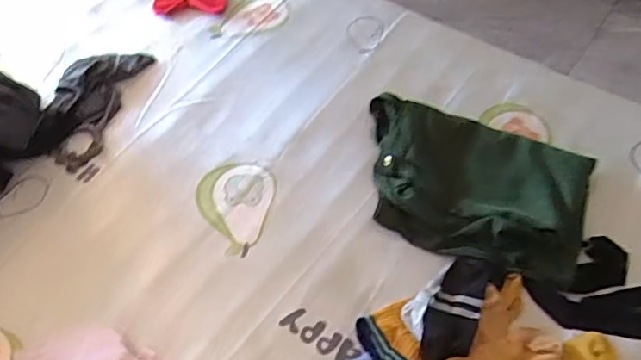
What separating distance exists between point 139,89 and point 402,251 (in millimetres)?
656

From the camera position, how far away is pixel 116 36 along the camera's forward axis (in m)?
1.216

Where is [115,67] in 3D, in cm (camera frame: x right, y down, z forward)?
(-42.4, -23.2, 117.3)

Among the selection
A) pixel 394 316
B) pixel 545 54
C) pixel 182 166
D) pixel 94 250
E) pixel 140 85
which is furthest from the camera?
pixel 545 54

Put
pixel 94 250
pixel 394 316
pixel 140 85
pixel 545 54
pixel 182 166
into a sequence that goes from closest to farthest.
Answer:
pixel 394 316 → pixel 94 250 → pixel 182 166 → pixel 140 85 → pixel 545 54

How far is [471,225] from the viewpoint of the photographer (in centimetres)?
92.3

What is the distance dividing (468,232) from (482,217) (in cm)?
4.0

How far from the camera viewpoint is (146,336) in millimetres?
873

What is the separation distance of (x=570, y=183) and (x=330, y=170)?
418 mm

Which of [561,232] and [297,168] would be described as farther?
[297,168]

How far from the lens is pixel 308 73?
3.921 feet

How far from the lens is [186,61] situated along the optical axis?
4.066ft

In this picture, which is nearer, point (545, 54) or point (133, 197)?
point (133, 197)

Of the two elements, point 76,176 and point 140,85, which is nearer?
point 76,176

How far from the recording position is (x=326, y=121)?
3.650 ft

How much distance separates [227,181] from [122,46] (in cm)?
42.2

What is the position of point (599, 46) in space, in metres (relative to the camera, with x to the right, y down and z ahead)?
(0.945, -0.451, 1.929)

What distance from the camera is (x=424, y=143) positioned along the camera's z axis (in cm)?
100.0

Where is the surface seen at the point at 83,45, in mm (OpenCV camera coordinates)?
(-505, -287, 1210)

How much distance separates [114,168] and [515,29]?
4.765ft

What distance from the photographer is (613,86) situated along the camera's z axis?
1898 millimetres

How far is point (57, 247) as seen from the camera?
0.977 metres

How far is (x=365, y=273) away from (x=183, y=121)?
478 millimetres
